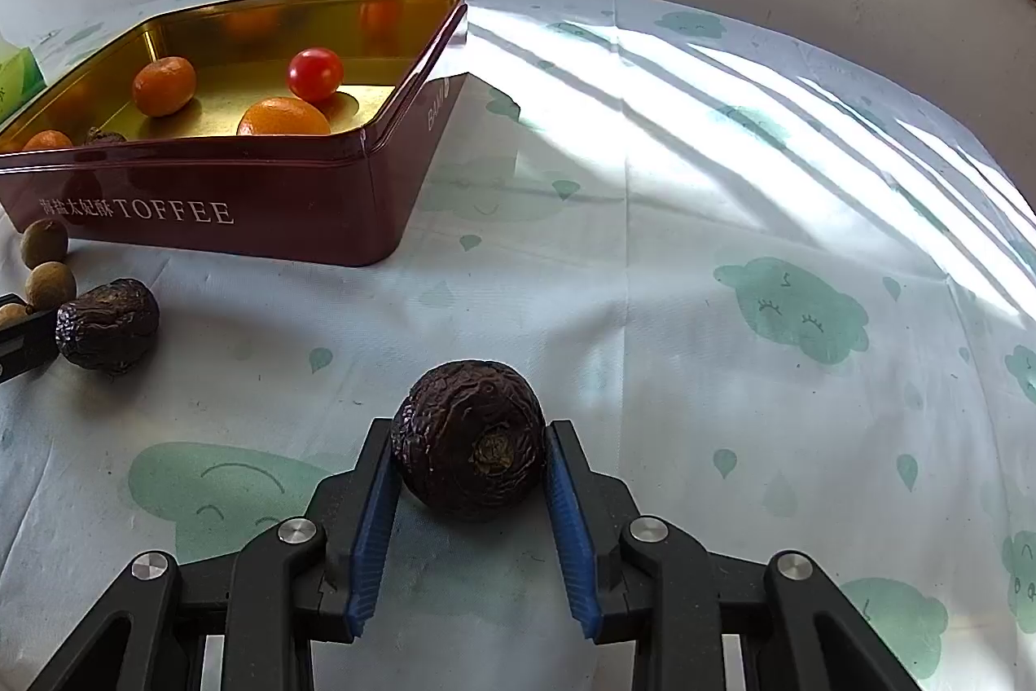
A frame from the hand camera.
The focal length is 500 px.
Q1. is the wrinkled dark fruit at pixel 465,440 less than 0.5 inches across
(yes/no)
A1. No.

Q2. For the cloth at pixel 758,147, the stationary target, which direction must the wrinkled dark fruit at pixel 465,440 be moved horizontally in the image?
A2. right

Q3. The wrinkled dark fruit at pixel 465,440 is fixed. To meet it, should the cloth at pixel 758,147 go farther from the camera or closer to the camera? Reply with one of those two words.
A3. closer

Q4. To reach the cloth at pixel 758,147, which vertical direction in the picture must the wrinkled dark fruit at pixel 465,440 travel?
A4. up

